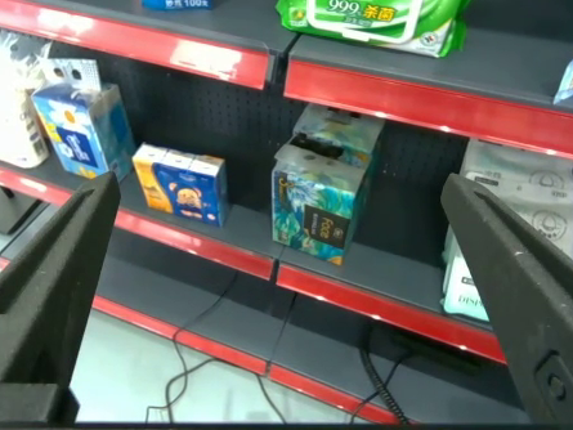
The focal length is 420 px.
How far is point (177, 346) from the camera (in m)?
1.156
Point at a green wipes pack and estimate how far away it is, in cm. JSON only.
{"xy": [388, 7], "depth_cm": 41.8}
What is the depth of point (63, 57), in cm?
81.1
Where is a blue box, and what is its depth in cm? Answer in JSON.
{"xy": [81, 115], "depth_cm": 72.6}
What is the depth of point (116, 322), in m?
1.206
